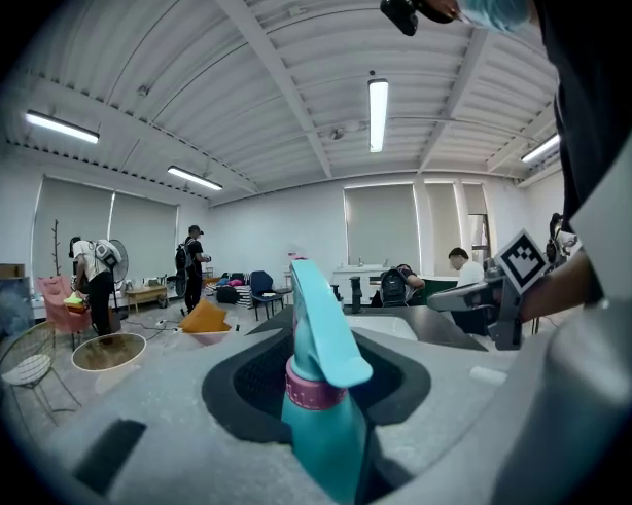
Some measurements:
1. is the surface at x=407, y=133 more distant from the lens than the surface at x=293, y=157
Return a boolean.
False
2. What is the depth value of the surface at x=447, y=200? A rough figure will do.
2.8 m.
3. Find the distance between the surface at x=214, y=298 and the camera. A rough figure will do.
3.4 m.
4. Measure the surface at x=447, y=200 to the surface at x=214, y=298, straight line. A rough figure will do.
6.1 m.
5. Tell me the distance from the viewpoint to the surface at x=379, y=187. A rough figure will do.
3.2 m.
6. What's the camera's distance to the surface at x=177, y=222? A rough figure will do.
3.3 m.
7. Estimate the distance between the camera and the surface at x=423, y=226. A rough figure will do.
3.0 m.
